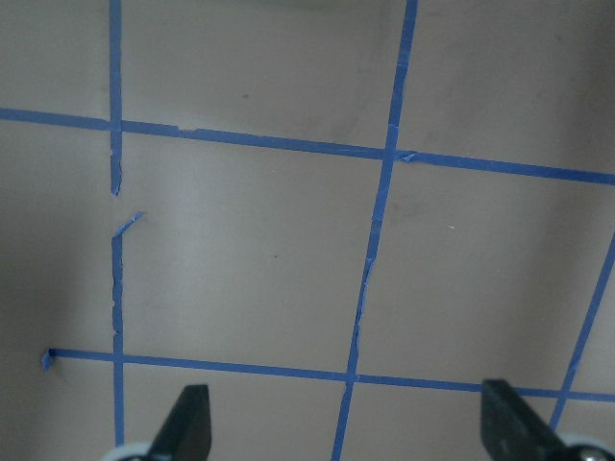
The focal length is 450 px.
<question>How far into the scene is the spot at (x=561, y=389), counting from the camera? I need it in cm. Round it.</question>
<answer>49 cm</answer>
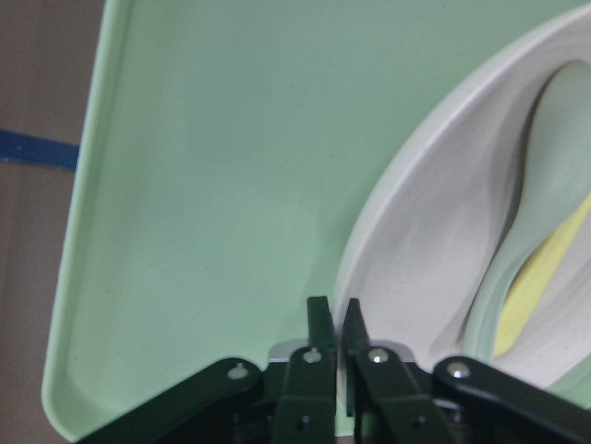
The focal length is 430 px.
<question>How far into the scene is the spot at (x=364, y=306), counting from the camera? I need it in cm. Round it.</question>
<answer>16 cm</answer>
